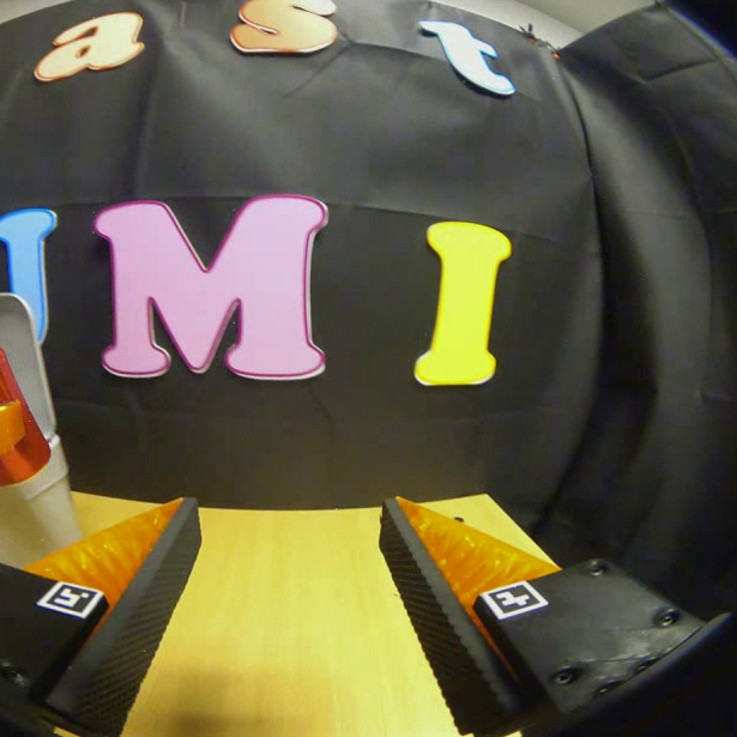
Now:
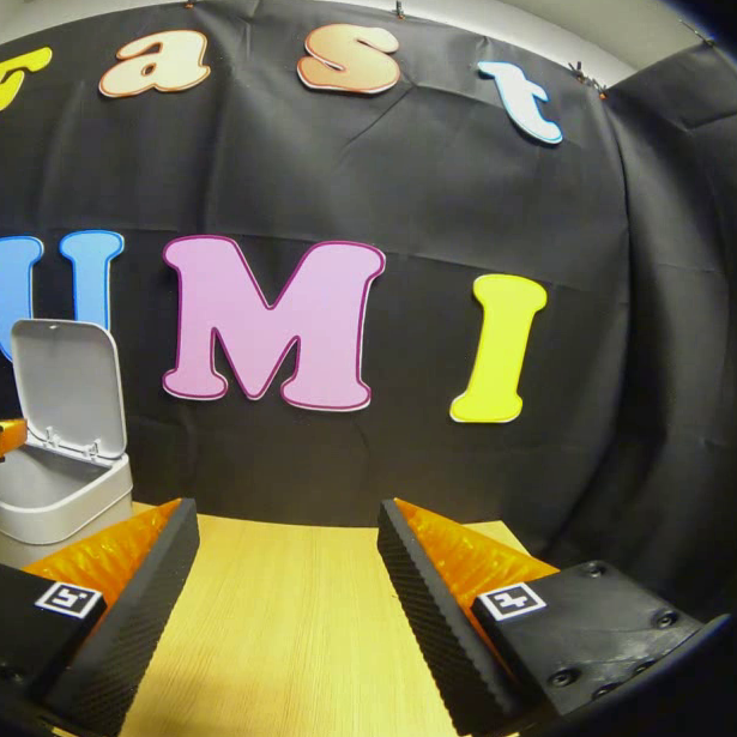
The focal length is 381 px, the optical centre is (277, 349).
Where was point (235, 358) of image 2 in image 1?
[174, 329]
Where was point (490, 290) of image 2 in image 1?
[446, 239]
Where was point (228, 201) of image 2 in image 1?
[158, 166]
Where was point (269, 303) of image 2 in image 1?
[205, 266]
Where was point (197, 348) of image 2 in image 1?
[134, 321]
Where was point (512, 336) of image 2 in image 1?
[475, 287]
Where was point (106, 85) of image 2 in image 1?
[41, 70]
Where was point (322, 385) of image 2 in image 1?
[270, 351]
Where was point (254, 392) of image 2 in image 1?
[198, 364]
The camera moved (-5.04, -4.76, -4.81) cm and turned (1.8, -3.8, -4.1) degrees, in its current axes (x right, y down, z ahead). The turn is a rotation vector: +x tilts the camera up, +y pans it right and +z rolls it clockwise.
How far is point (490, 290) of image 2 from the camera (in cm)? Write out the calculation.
Same point in image 1: (446, 239)
Lens distortion: too large to triangulate
Estimated depth ≈ 62.1 cm
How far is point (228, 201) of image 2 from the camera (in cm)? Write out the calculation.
Same point in image 1: (158, 166)
Lens distortion: too large to triangulate
Estimated depth ≈ 61.3 cm
